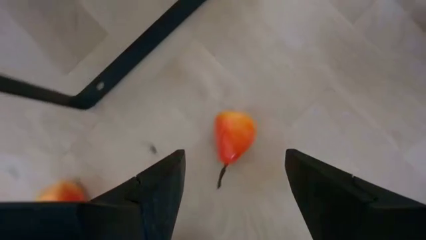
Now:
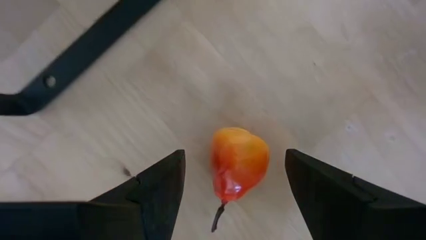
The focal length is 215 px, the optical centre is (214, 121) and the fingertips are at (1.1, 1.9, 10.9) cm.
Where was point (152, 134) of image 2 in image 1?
[172, 121]
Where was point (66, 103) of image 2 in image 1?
[111, 101]
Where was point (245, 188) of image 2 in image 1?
[240, 152]
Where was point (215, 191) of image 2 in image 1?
[219, 157]
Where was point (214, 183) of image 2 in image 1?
[218, 151]
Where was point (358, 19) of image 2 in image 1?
[315, 33]
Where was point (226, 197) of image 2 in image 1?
[227, 160]
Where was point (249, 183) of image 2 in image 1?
[243, 149]
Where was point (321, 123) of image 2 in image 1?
[292, 107]
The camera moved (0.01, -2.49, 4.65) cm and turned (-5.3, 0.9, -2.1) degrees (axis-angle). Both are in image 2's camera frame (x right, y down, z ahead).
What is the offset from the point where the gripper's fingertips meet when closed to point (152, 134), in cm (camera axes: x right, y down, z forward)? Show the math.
Match in image 1: (172, 121)
Lens distortion: small
Without the rotation = (172, 121) rotated by (5.3, -0.9, 2.1) degrees = (169, 99)
Parallax in y = 99 - 134 = -35 px
Pixels from centre = 99 - 121 = -22 px
Depth = (focal length * move down - pixels from centre * move ahead) / parallax = (215 * (-2.49) - (-22) * 4.65) / (-35) = (-535.35 - (-102.3)) / (-35) = -433.05 / (-35) = 12.4 cm
Right of the camera = (x - centre x) * depth / focal length = (152 - 214) * 12.4 / 215 = -3.6 cm
Down from the camera = (y - centre y) * depth / focal length = (134 - 121) * 12.4 / 215 = 0.7 cm
From the fingertips = (right, down, depth) - fingertips = (-3.6, 0.7, 12.4) - (1.1, 1.9, 10.9) = (-4.7, -1.2, 1.5) cm
If I closed now, would that point be between the fingertips? no
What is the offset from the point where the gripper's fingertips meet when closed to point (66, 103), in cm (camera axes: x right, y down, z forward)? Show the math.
Match in image 1: (111, 101)
Lens distortion: small
Without the rotation = (111, 101) rotated by (5.3, -0.9, 2.1) degrees = (107, 77)
Parallax in x = 107 - 66 = 41 px
Pixels from centre = 107 - 214 = -107 px
Depth = (focal length * move right - pixels from centre * move ahead) / parallax = (215 * 0.01 - (-107) * 4.65) / 41 = (2.15 - (-497.55)) / 41 = 499.7 / 41 = 12.2 cm
Right of the camera = (x - centre x) * depth / focal length = (66 - 214) * 12.2 / 215 = -8.4 cm
Down from the camera = (y - centre y) * depth / focal length = (103 - 121) * 12.2 / 215 = -1.0 cm
From the fingertips = (right, down, depth) - fingertips = (-8.4, -1.0, 12.2) - (1.1, 1.9, 10.9) = (-9.5, -2.9, 1.3) cm
If I closed now, would that point be between the fingertips? no
